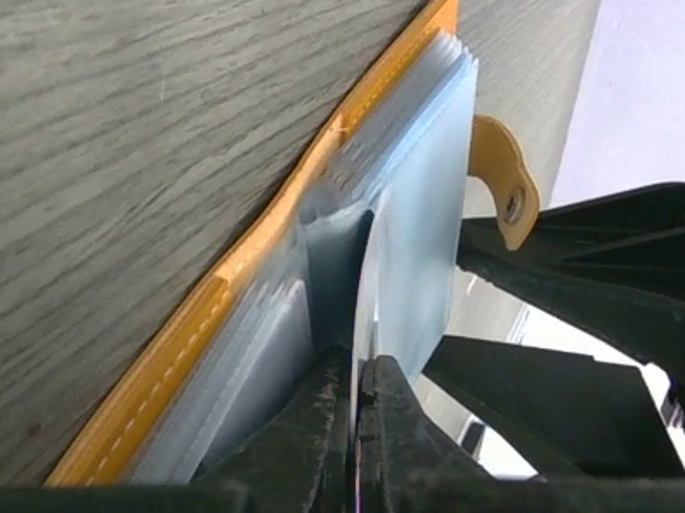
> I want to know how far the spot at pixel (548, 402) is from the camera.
Approx. 0.223 metres
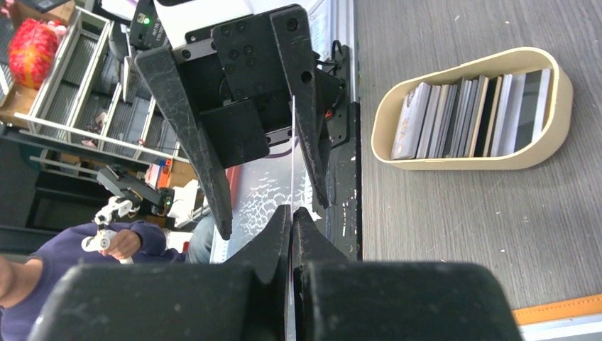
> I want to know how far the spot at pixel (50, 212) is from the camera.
Approx. 3.525 metres
